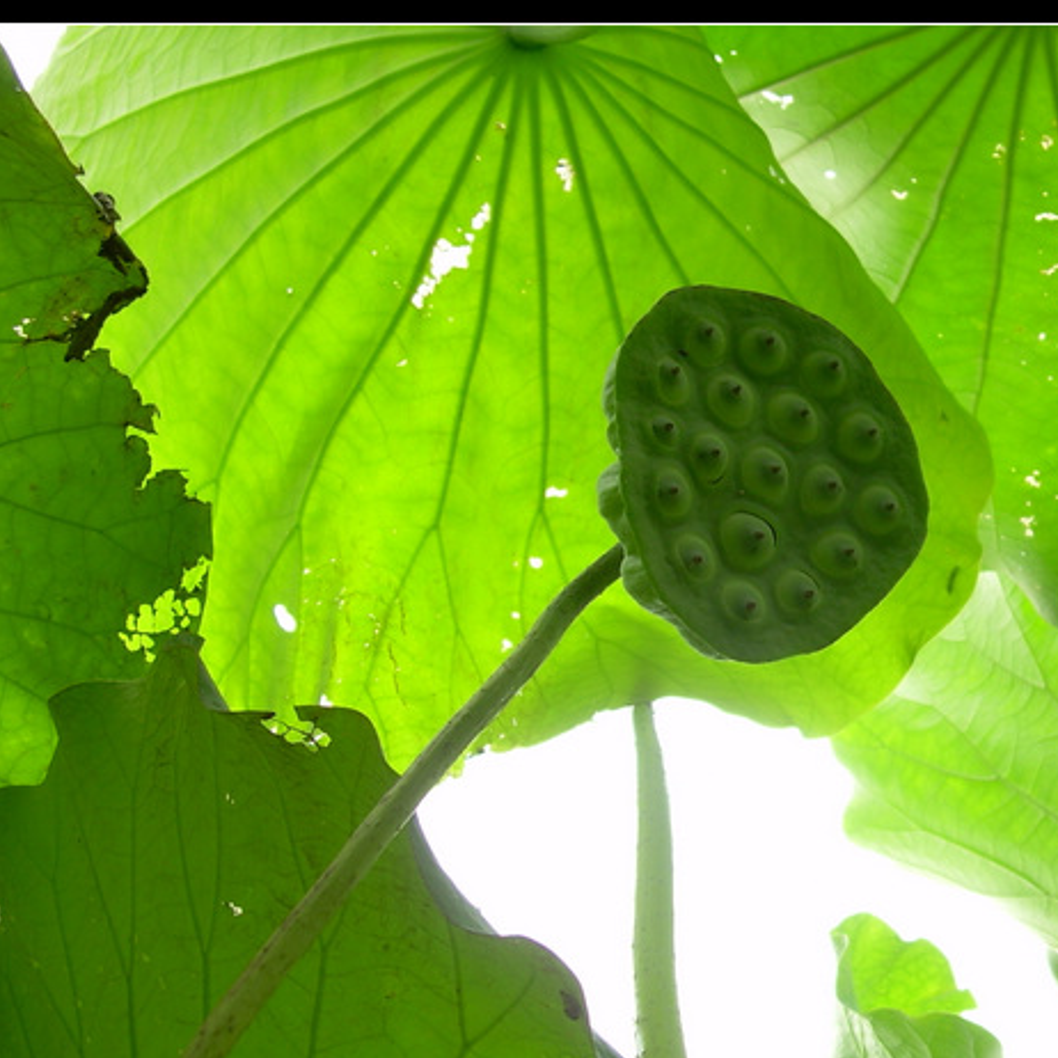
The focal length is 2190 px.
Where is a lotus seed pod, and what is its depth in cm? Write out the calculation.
Position in the image: (754, 475)
Opposite edges: (690, 287), (818, 649)
Apparent span = sqrt((818 - 690)**2 + (649 - 287)**2) = 384 px
Actual span ~ 9.7 cm
Distance = focal length * actual span / apparent span = 2190 * 9.7 / 384 = 55.3 cm
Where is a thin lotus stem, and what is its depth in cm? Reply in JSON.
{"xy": [310, 924], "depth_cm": 49.2}
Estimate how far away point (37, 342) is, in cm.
64.3
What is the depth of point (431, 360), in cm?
82.5
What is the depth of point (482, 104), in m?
0.794
